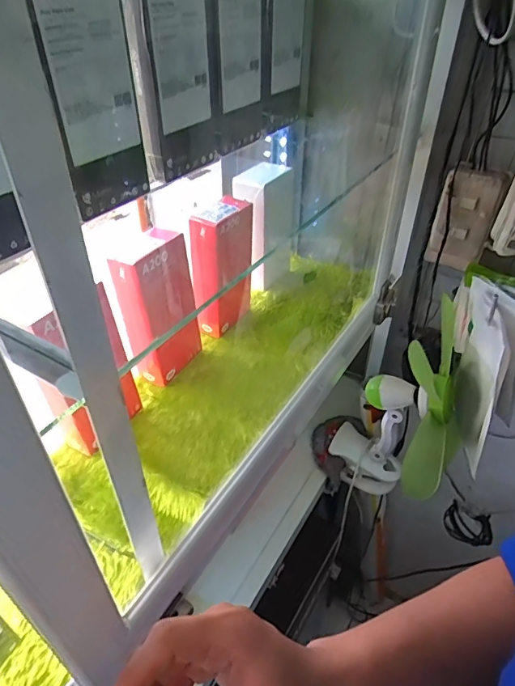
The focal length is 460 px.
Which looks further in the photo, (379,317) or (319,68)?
(319,68)

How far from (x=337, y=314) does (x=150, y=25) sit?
0.453 metres

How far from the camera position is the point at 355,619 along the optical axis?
1.349 m

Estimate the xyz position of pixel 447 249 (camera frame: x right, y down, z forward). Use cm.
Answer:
(28.3, -13.9, 68.8)

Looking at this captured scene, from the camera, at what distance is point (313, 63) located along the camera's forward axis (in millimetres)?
744

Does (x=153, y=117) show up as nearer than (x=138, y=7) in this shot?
No

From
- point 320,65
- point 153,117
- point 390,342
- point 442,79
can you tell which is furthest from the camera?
point 390,342

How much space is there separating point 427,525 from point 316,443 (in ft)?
1.485

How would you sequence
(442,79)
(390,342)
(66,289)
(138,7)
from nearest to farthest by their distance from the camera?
(66,289)
(138,7)
(442,79)
(390,342)

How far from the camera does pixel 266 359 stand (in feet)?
2.143

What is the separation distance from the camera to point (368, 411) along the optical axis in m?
0.863

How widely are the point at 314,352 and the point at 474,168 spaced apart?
1.175ft

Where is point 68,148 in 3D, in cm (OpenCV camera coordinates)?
(-16.4, -16.9, 40.1)

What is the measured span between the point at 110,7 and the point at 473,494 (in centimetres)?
97.3

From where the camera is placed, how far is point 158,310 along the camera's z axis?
22.25 inches

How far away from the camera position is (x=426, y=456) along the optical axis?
651 mm

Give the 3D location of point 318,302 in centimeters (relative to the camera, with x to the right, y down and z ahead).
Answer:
(10.1, -6.7, 75.9)

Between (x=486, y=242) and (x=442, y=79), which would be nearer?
(x=442, y=79)

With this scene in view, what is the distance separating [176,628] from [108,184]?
379mm

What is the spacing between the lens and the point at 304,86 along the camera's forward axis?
27.97 inches

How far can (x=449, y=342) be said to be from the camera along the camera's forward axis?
0.763 metres

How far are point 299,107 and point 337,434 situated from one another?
0.562 metres

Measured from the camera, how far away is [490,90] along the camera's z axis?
65.7cm
